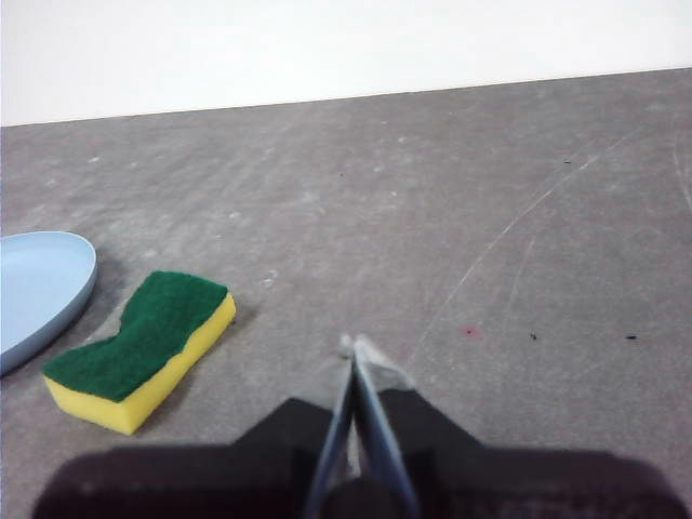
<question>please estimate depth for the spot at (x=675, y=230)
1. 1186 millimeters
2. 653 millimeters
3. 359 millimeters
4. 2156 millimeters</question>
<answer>3. 359 millimeters</answer>
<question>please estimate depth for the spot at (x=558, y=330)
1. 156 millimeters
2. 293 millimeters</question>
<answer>2. 293 millimeters</answer>
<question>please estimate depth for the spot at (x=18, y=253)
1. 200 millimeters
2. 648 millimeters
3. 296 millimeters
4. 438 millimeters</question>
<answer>4. 438 millimeters</answer>
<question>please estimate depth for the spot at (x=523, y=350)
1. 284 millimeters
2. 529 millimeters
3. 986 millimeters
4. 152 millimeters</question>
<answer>1. 284 millimeters</answer>
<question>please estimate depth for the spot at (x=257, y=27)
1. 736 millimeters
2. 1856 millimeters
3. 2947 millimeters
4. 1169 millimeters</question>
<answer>1. 736 millimeters</answer>
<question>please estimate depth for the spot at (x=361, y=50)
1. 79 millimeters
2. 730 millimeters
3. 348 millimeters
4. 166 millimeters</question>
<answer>2. 730 millimeters</answer>
